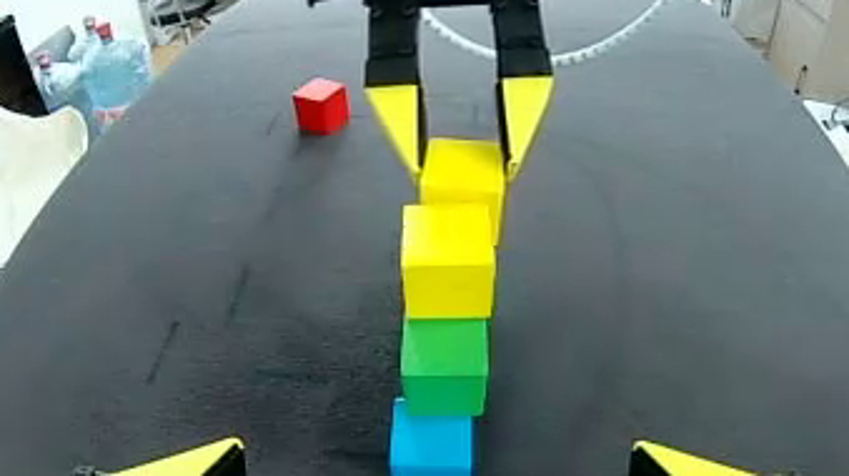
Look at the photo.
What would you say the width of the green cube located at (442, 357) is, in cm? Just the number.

3.0

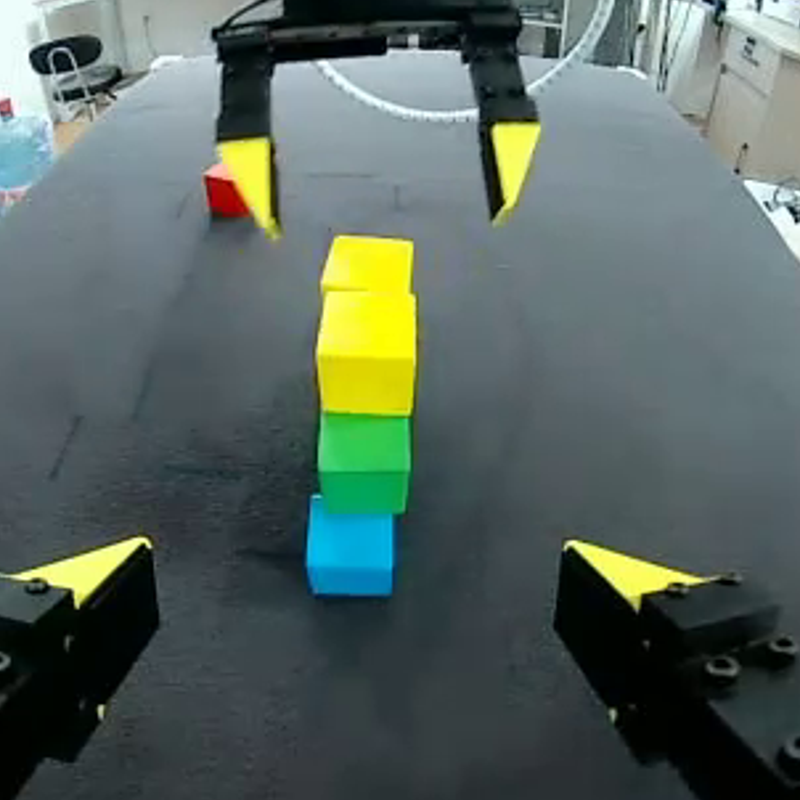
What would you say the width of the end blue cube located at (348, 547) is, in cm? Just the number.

3.0

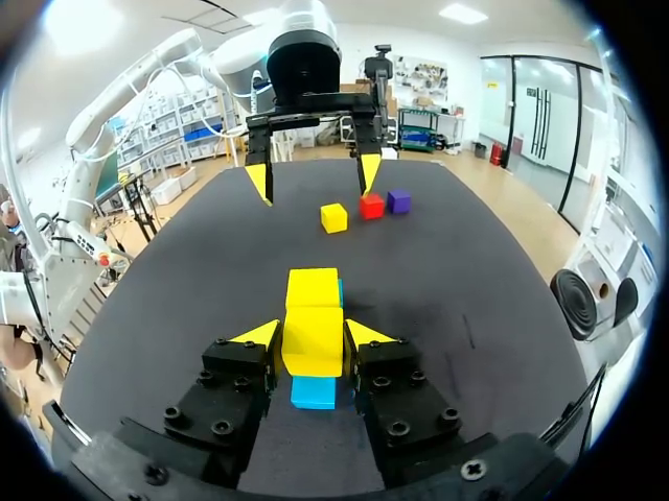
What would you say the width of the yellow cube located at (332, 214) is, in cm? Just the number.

3.9

